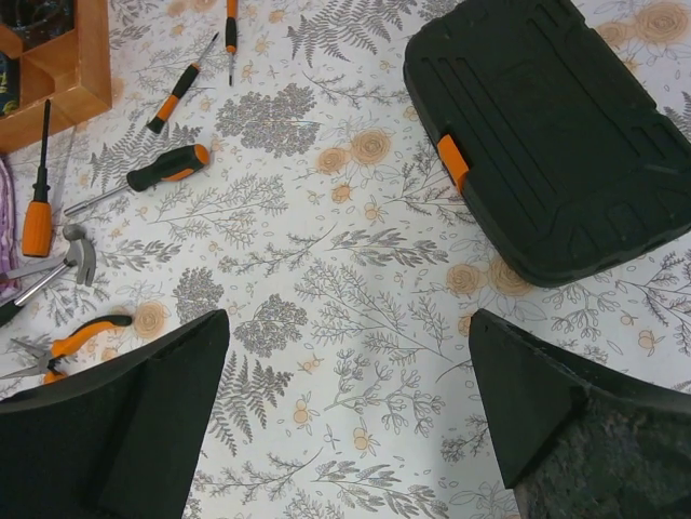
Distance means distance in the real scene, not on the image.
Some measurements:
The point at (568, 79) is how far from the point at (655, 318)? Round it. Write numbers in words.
Nineteen centimetres.
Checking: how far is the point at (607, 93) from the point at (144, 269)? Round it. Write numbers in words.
Forty-six centimetres.
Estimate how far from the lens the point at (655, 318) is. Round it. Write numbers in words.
Thirty-two centimetres.
